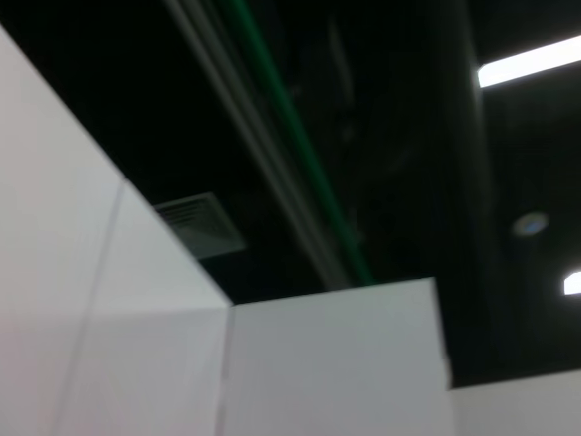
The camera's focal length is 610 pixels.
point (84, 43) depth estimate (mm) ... 2815
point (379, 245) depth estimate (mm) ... 4301
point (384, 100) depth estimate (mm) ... 3422
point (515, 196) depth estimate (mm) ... 4092
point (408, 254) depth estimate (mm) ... 4366
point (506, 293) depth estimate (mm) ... 4556
